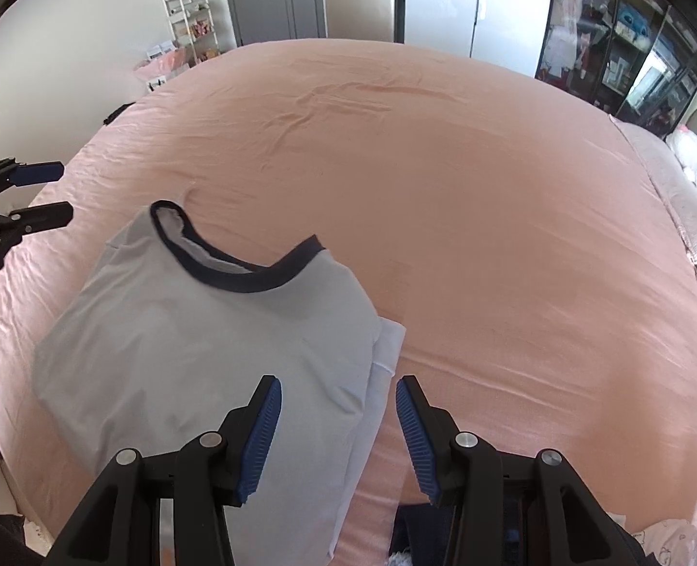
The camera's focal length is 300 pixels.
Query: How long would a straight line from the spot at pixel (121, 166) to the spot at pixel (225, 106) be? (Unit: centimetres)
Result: ~22.1 cm
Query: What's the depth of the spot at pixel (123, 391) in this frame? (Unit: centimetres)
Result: 17.0 cm from the camera.
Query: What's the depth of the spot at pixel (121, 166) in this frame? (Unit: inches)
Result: Close to 14.7 in.
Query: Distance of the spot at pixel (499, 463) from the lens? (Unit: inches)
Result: Looks like 2.4 in.
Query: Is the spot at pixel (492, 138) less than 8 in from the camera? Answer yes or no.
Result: no
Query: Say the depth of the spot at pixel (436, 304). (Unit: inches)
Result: Around 8.4 in.
